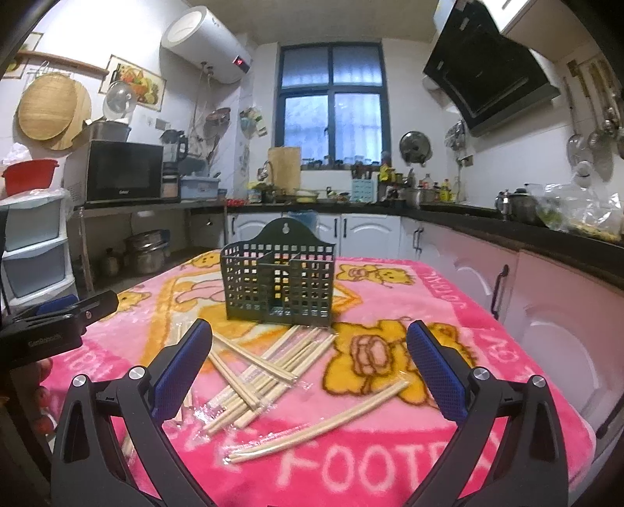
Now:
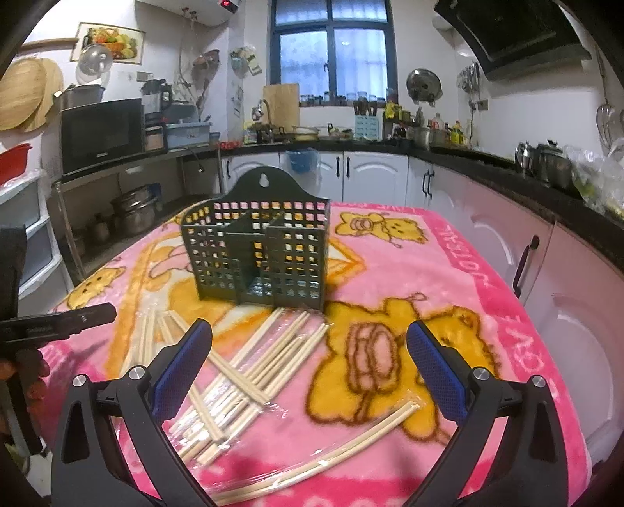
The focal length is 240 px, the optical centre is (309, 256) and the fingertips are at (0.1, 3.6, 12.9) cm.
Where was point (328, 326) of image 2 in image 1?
[335, 336]
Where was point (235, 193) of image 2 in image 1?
[260, 238]
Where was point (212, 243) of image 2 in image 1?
[245, 271]
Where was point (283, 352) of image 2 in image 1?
[302, 351]
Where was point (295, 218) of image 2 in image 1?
[308, 259]
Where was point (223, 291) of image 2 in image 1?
[249, 312]
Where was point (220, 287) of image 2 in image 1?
[247, 309]
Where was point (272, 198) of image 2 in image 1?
[291, 243]
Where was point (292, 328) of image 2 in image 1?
[307, 337]
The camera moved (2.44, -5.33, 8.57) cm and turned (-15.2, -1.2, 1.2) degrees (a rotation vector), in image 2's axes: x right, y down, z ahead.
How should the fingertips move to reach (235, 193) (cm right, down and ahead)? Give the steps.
Match in image 1: (260, 238)
Lens distortion: too large to triangulate
Depth by eye ~ 30.5 cm
Right of the camera ~ -10.0 cm
Down from the camera ~ -8.5 cm
From the fingertips = (right, down, depth) - fingertips = (-10.0, -8.5, 30.5) - (0.1, 3.6, 12.9) = (-10.1, -12.1, 17.6) cm
Between the fingers? no
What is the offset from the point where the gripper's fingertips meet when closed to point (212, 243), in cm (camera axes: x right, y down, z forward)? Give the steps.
Match in image 1: (245, 271)
Lens distortion: too large to triangulate
Depth by eye ~ 26.3 cm
Right of the camera ~ -11.3 cm
Down from the camera ~ -1.5 cm
From the fingertips = (right, down, depth) - fingertips = (-11.3, -1.5, 26.3) - (0.1, 3.6, 12.9) = (-11.4, -5.1, 13.4) cm
Between the fingers? no
